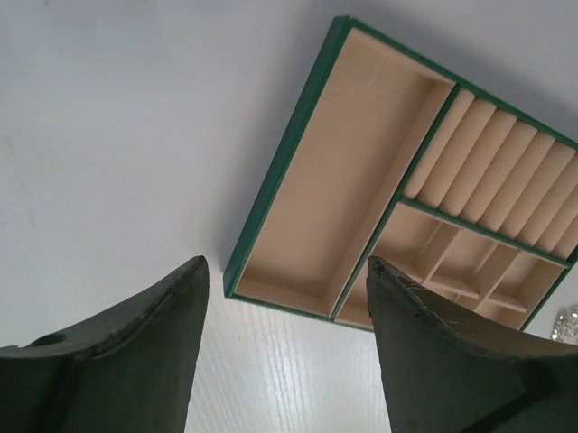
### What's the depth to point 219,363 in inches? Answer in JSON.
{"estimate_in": 10.4}

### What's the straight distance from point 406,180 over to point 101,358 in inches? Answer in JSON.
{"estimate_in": 7.0}

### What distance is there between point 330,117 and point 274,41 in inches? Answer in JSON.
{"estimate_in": 1.9}

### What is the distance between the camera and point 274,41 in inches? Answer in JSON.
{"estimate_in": 7.4}

